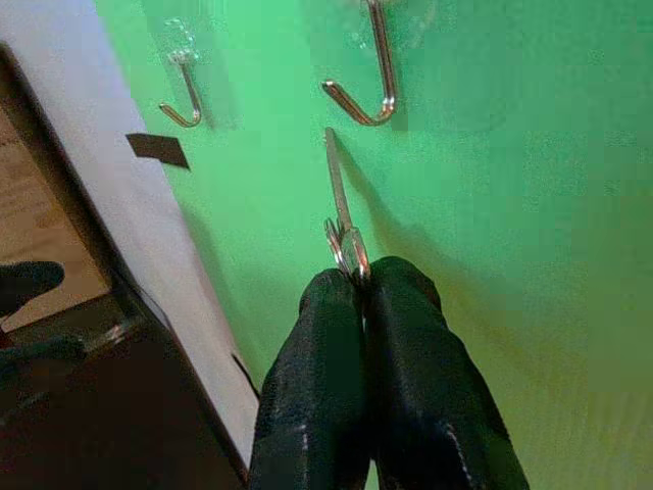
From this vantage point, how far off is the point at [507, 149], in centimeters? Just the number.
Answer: 7.9
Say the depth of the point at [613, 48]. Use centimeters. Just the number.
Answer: 6.1
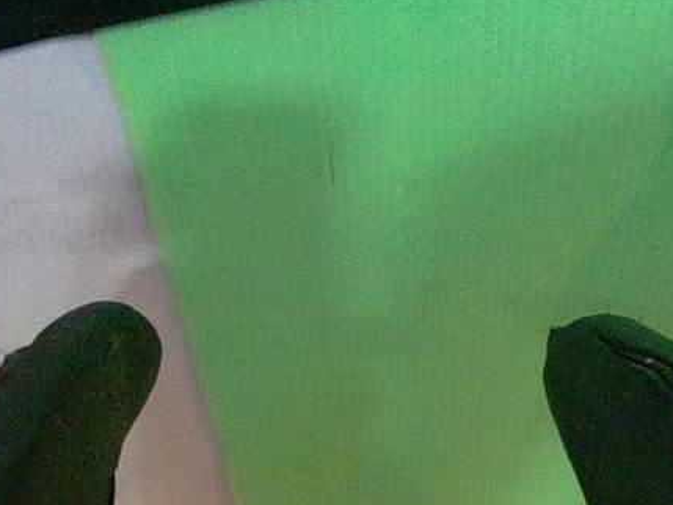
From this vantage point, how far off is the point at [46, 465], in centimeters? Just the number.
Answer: 6.4
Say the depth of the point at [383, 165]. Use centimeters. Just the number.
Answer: 15.6
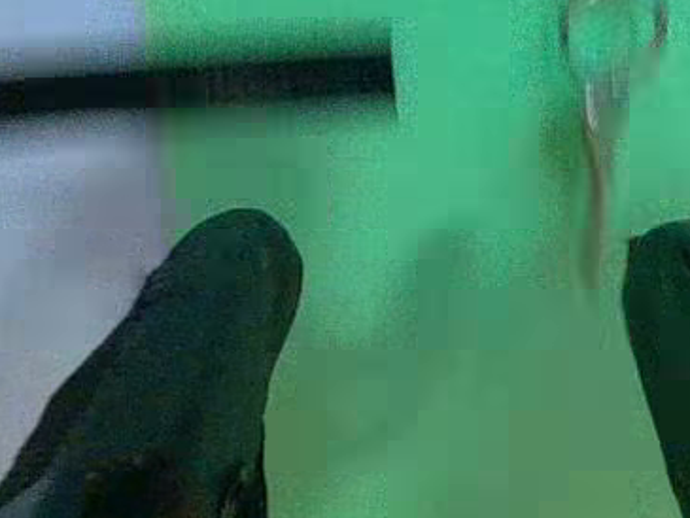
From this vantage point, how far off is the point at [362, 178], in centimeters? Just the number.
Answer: 17.8
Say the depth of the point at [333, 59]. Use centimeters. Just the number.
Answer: 16.4
